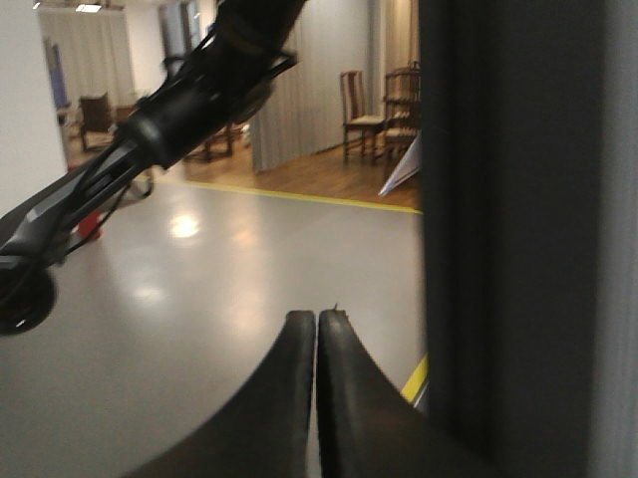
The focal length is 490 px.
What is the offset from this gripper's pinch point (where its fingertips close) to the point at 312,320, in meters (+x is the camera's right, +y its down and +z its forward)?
(-0.001, -0.008, -0.009)

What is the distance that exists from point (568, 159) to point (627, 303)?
0.061 meters

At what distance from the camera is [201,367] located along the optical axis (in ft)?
6.308

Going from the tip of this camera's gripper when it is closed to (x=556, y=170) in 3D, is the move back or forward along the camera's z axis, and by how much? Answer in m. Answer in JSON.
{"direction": "forward", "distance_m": 0.066}

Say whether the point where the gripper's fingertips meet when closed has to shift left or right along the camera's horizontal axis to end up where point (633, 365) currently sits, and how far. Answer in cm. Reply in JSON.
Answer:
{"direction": "right", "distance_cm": 10.0}

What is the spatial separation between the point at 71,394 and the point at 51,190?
1697 millimetres

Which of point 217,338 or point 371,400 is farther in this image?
point 217,338

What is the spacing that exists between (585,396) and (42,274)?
40.5 cm

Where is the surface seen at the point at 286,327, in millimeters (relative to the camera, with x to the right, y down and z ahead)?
(-6, 23, 106)

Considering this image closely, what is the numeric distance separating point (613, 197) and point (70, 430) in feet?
6.098

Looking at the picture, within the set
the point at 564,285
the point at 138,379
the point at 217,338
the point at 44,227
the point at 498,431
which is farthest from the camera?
the point at 217,338

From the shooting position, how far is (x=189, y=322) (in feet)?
7.400

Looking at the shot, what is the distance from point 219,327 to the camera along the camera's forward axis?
7.258 ft

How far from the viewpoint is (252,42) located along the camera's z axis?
0.378 meters

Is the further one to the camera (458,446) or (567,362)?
(567,362)

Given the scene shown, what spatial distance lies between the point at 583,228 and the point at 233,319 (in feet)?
7.177

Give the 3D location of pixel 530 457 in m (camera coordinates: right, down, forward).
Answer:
(0.092, 0.102, 0.214)

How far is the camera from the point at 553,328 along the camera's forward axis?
0.198 metres

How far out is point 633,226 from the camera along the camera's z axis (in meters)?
0.154

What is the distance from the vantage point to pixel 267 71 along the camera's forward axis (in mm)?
407

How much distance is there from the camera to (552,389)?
203 millimetres

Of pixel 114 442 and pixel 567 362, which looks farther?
pixel 114 442

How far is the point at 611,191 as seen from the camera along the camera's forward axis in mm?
180

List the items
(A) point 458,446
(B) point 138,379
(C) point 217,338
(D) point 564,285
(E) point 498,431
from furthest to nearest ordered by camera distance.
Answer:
1. (C) point 217,338
2. (B) point 138,379
3. (E) point 498,431
4. (D) point 564,285
5. (A) point 458,446

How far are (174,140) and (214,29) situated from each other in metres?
0.096

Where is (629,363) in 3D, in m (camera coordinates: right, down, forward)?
(0.120, 0.055, 0.191)

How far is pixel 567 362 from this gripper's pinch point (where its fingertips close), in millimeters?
128
